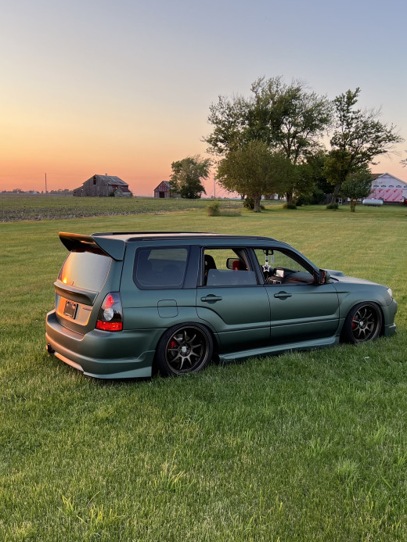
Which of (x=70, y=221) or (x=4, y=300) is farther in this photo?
(x=70, y=221)

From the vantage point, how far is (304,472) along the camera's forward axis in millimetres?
3157

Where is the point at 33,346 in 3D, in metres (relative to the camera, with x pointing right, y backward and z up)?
(-2.33, -6.20, -1.04)

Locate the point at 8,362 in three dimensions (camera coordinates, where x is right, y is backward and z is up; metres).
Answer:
(-2.38, -5.53, -1.12)

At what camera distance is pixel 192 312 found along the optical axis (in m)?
4.96

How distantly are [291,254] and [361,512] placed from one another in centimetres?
359

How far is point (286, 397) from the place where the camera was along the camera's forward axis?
14.5ft

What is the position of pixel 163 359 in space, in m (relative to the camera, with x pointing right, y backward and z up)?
(-0.43, -4.84, -0.96)

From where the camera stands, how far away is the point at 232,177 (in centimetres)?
5523

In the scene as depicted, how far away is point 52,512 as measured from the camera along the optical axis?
9.14 ft

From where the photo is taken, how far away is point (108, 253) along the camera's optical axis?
4.77 metres

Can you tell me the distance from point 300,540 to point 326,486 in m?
0.56

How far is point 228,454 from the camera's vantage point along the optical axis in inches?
134

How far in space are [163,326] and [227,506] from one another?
7.34 ft

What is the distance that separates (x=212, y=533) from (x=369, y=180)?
63109mm

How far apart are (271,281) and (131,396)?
96.4 inches

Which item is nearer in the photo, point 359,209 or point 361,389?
point 361,389

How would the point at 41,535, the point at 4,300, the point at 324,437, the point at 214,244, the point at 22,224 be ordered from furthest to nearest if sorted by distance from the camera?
the point at 22,224 → the point at 4,300 → the point at 214,244 → the point at 324,437 → the point at 41,535

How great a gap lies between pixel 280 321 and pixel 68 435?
9.52ft

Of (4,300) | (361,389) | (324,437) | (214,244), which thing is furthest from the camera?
(4,300)

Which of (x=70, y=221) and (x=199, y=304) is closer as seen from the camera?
(x=199, y=304)

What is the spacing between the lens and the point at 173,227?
94.6ft

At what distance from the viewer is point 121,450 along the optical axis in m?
3.47
